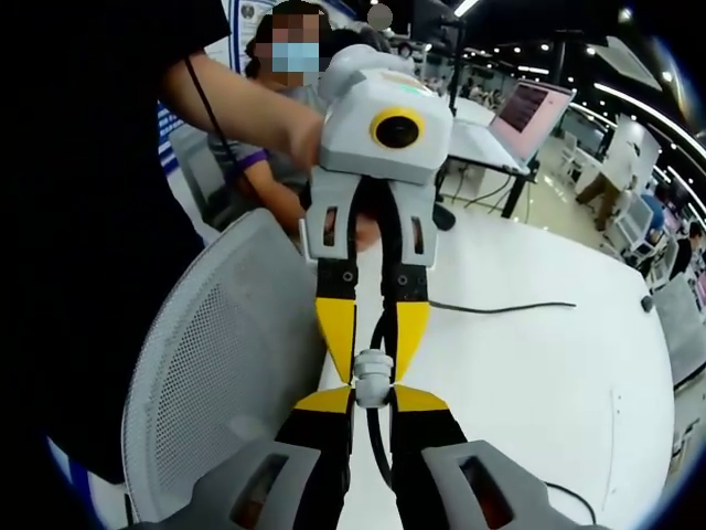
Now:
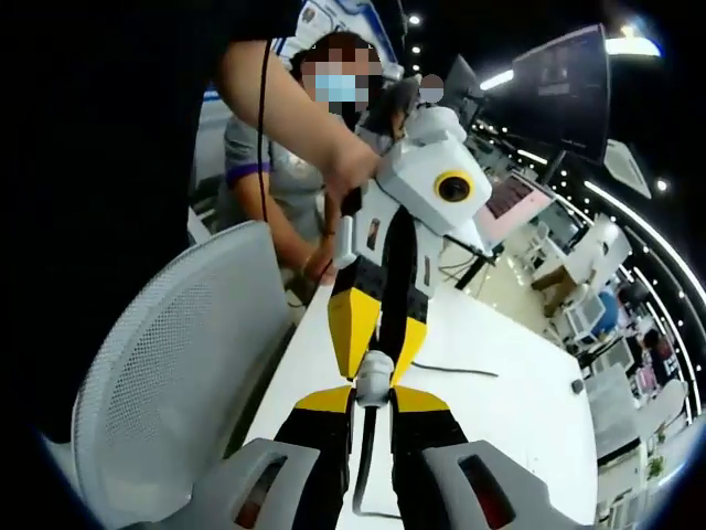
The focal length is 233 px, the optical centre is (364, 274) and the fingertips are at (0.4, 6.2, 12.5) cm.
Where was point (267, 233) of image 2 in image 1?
[270, 220]
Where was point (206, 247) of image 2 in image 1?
[206, 257]
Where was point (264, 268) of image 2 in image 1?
[279, 255]
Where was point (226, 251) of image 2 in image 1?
[231, 252]
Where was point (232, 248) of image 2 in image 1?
[236, 247]
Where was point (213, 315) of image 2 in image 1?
[246, 315]
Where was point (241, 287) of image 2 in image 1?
[260, 283]
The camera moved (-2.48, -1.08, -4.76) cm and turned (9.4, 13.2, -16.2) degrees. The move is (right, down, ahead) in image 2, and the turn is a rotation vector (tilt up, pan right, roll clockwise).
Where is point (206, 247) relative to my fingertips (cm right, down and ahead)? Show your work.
Match in image 1: (206, 257)
Lens distortion: large, but it mostly cancels out here
Corrected for the turn = (206, 257) rotated by (-9.4, -13.2, 16.2) degrees = (124, 235)
Shift in x = 124 - 206 = -82 px
Pixels from centre = 124 - 364 = -240 px
Depth = (focal length * move right - pixels from centre * move ahead) / shift = (233 * (-2.48) - (-240) * (-4.76)) / (-82) = (-577.84 - 1142.4) / (-82) = -1720.24 / (-82) = 21.0 cm
Right of the camera ≈ -17.0 cm
Down from the camera ≈ -2.8 cm
Offset = (right, down, depth) - fingertips = (-17.0, -2.8, 21.0) - (0.4, 6.2, 12.5) = (-17.4, -9.0, 8.5) cm
Would closing now pinch that exact spot? no
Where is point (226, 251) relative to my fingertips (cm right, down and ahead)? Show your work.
Match in image 1: (231, 252)
Lens distortion: large, but it mostly cancels out here
Corrected for the turn = (231, 252) rotated by (-9.4, -13.2, 16.2) degrees = (160, 239)
Shift in x = 160 - 226 = -66 px
Pixels from centre = 160 - 364 = -204 px
Depth = (focal length * move right - pixels from centre * move ahead) / shift = (233 * (-2.48) - (-204) * (-4.76)) / (-66) = (-577.84 - 971.04) / (-66) = -1548.88 / (-66) = 23.5 cm
Right of the camera ≈ -15.8 cm
Down from the camera ≈ -2.6 cm
Offset = (right, down, depth) - fingertips = (-15.8, -2.6, 23.5) - (0.4, 6.2, 12.5) = (-16.2, -8.8, 11.0) cm
Would closing now pinch that exact spot? no
